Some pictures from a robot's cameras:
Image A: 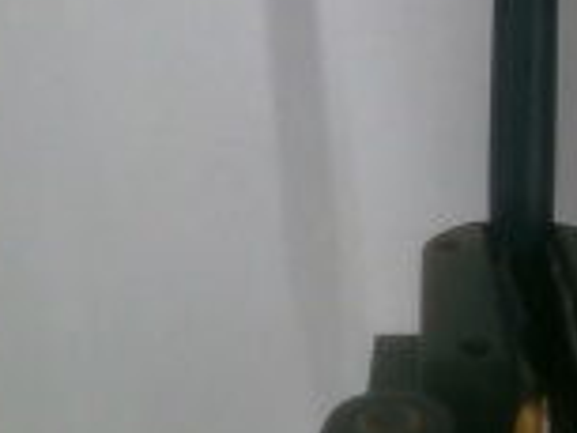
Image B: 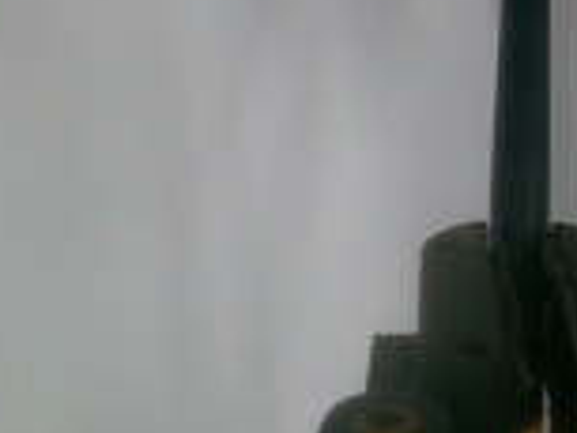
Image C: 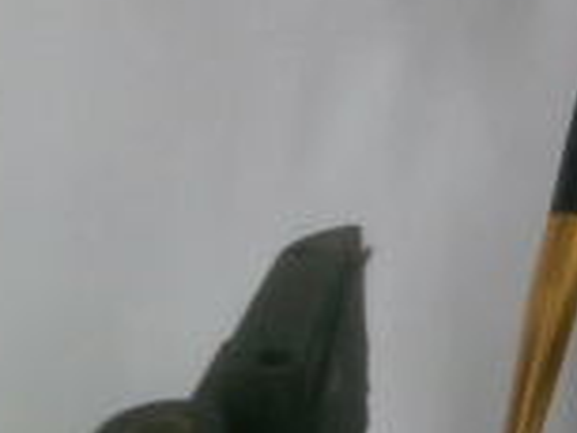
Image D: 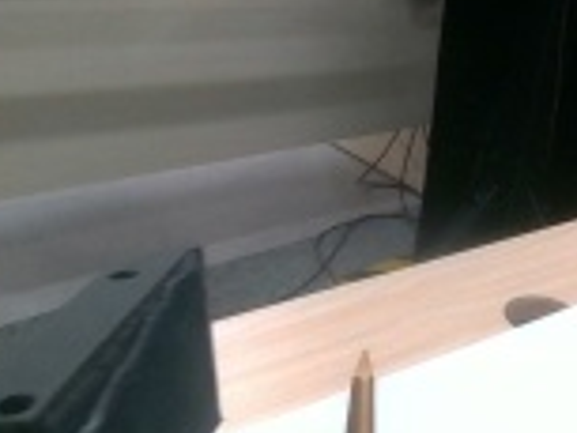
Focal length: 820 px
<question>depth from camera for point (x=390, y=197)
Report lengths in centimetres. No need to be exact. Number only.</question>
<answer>216</answer>
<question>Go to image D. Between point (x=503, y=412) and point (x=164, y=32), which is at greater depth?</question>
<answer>point (x=164, y=32)</answer>
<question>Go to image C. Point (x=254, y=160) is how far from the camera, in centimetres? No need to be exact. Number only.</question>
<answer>20</answer>
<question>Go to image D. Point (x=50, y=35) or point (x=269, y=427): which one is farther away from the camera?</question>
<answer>point (x=50, y=35)</answer>
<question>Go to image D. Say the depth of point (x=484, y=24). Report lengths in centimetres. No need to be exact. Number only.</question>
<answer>135</answer>
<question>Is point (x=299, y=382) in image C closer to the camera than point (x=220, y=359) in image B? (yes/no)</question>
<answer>Yes</answer>
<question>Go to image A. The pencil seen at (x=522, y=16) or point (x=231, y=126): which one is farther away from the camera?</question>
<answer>point (x=231, y=126)</answer>
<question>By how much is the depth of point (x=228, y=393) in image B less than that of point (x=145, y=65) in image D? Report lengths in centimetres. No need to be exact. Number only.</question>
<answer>131</answer>
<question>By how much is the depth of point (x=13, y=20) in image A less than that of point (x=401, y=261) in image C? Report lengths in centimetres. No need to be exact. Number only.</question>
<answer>4</answer>
